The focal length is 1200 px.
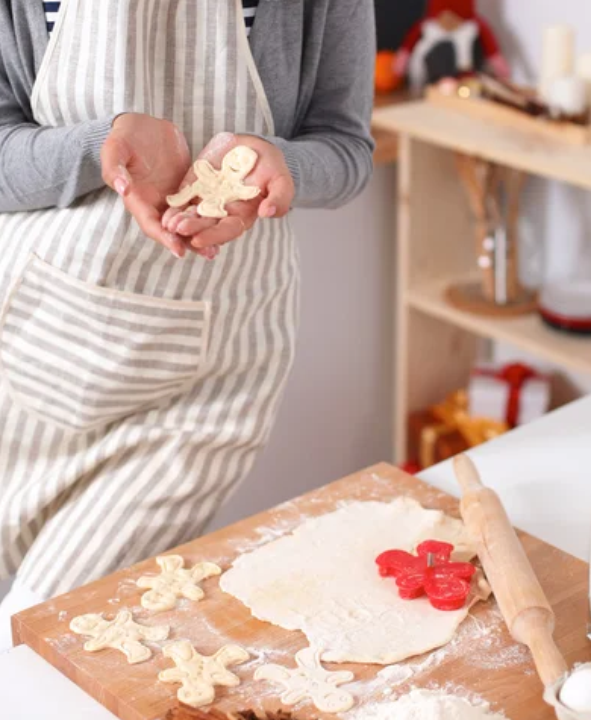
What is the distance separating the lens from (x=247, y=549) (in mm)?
1163

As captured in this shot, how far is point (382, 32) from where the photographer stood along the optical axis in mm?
2491

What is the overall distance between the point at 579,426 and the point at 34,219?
0.68m

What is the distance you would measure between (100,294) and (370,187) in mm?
1284

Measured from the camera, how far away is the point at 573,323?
7.12 ft

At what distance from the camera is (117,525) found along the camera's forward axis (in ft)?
4.16

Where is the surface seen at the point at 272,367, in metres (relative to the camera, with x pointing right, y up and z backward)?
(-0.03, -0.01, -1.36)

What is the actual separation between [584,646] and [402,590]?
0.54 feet

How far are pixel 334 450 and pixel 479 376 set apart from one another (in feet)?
1.25

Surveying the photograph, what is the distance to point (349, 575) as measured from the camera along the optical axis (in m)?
1.12

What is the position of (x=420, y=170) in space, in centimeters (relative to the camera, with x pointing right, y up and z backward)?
(24, 37, -233)

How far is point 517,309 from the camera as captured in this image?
231 cm

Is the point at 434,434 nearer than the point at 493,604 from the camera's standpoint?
No

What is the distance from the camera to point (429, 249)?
243cm

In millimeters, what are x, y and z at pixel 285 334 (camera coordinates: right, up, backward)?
(-11, 29, -1373)

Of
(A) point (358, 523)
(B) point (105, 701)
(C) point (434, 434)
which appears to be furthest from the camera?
(C) point (434, 434)

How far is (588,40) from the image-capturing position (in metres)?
2.20

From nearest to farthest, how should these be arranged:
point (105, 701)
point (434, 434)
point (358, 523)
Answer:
point (105, 701)
point (358, 523)
point (434, 434)

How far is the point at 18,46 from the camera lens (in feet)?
3.97

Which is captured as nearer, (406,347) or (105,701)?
(105,701)

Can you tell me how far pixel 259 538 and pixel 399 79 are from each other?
5.04 ft

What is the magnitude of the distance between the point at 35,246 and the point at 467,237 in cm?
137

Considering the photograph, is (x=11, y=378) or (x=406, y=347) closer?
(x=11, y=378)
